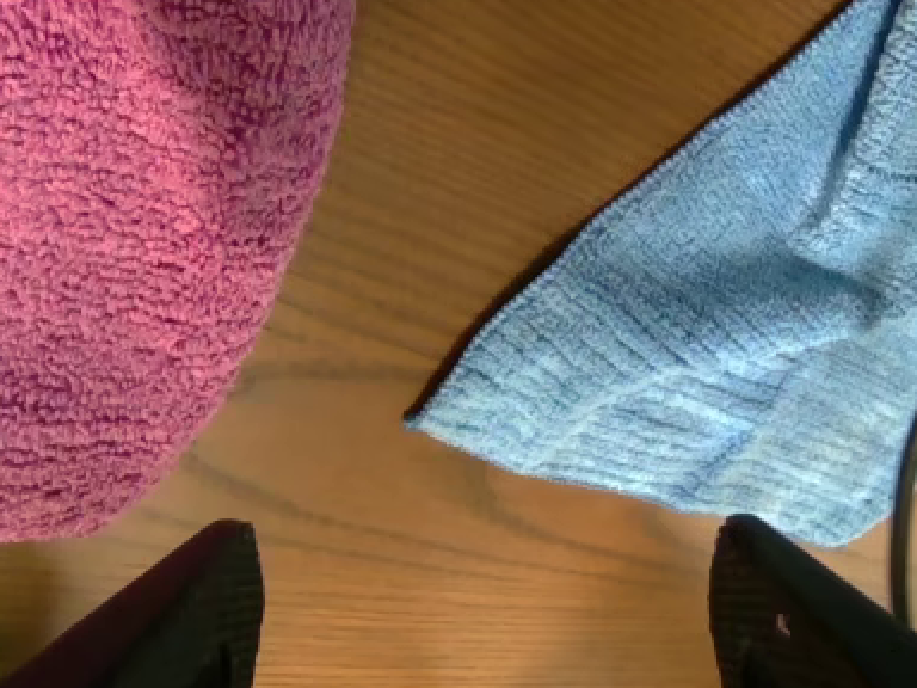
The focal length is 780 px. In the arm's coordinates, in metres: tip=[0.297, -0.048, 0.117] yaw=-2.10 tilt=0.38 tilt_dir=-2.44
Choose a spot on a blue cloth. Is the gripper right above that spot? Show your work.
Blue cloth: pixel (696, 376)
Spot straight below the gripper: (288, 151)
Gap right in the image ≈ 0.139 m
Gap up in the image ≈ -0.110 m
Image right, in the arm's axes = (cos(yaw), sin(yaw)) = (cos(-2.10), sin(-2.10)) = (-0.505, -0.863)
Image up, in the arm's axes = (-sin(yaw), cos(yaw)) = (0.863, -0.505)
Move = gap right · image right + gap up · image up = 0.139 · (-0.505, -0.863) + (-0.110) · (0.863, -0.505) = (-0.165, -0.064) m
New position = tip + move = (0.297, -0.048) + (-0.165, -0.064) = (0.132, -0.112) m
Length of the move = √((-0.165)² + (-0.064)²) = 0.177 m
Lined up (within 0.02 m)? 0.177 ≥ 0.02, so no
